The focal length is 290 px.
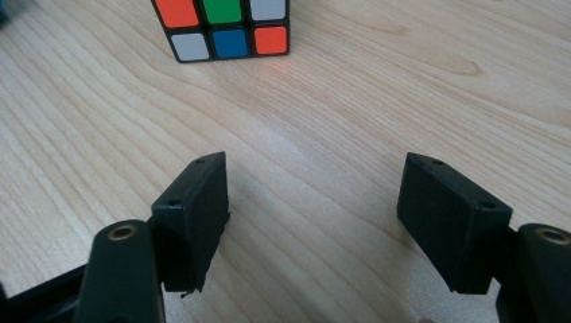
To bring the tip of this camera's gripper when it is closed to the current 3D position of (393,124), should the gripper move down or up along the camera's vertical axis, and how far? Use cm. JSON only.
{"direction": "up", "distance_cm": 2.2}

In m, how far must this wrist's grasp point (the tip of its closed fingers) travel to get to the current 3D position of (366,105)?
0.04

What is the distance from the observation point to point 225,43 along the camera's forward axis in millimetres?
135

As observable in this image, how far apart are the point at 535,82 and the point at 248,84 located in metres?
0.13

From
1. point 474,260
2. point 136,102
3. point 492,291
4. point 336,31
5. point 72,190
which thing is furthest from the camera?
point 336,31

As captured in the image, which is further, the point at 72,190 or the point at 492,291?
the point at 72,190

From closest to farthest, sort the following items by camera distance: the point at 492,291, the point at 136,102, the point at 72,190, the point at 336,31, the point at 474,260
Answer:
the point at 474,260 → the point at 492,291 → the point at 72,190 → the point at 136,102 → the point at 336,31

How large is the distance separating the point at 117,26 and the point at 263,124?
106 mm

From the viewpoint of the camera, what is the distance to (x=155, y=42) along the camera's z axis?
151 mm

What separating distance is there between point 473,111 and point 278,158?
8.9cm

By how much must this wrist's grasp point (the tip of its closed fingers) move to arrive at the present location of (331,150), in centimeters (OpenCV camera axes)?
(1.0, -1.1, 0.6)

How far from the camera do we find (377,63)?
5.60 inches

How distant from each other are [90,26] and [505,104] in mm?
212

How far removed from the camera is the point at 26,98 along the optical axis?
133 millimetres

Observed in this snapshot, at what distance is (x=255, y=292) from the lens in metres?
0.09

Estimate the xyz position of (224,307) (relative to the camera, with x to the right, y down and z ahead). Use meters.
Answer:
(-0.019, 0.045, 0.090)

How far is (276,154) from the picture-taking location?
117mm

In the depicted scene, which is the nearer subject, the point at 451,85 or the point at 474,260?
the point at 474,260

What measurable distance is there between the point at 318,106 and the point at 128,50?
102 mm

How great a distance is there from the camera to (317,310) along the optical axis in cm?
9.0

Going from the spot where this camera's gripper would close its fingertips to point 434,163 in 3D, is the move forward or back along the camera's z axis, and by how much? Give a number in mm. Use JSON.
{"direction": "back", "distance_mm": 32}

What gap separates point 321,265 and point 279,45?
0.10m

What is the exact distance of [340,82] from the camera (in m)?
0.14

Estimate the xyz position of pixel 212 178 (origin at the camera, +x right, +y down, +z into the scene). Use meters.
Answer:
(-0.019, 0.004, 0.075)

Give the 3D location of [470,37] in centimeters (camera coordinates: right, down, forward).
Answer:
(9.7, -6.5, 15.2)

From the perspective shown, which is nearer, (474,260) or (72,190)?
(474,260)

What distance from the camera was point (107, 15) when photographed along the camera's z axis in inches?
6.42
